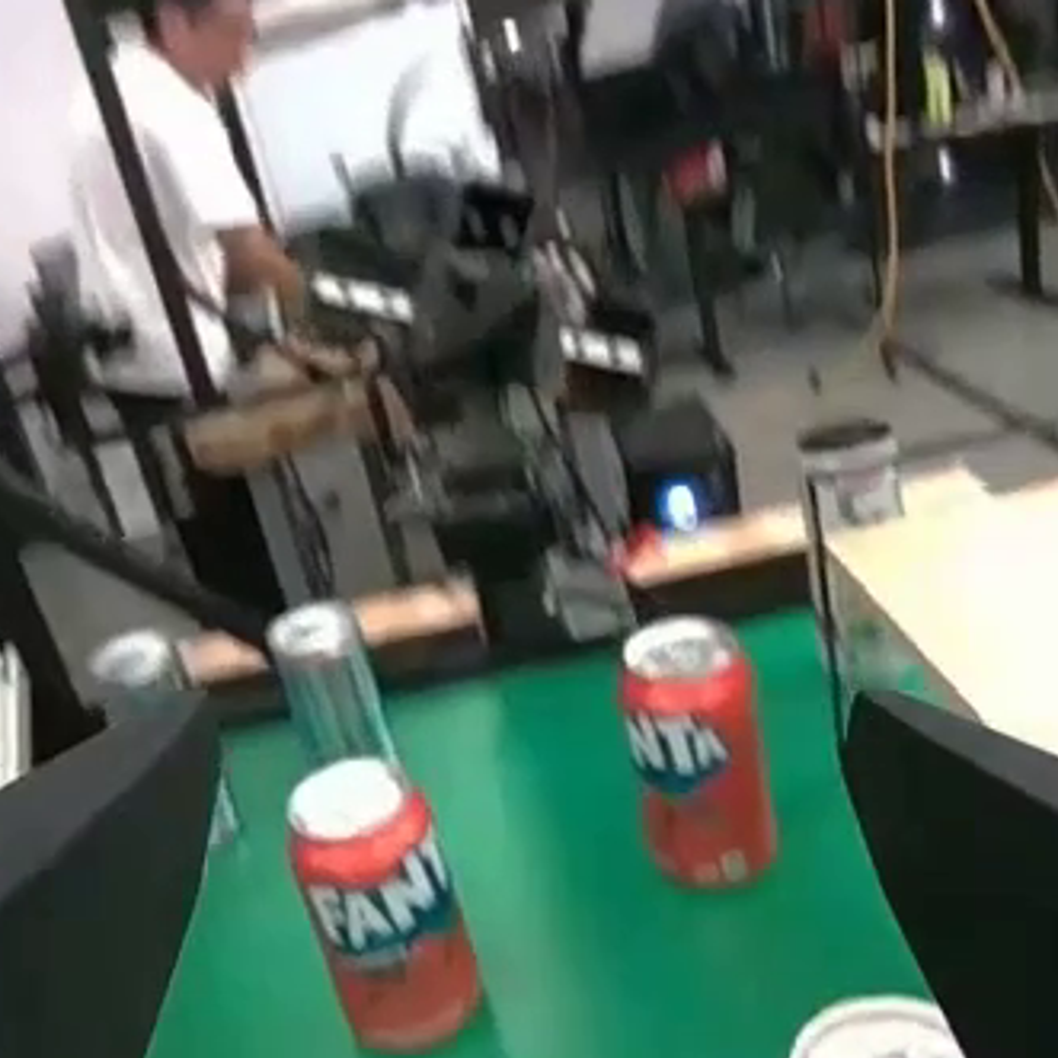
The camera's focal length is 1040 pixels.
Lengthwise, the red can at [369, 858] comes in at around 116 millimeters.
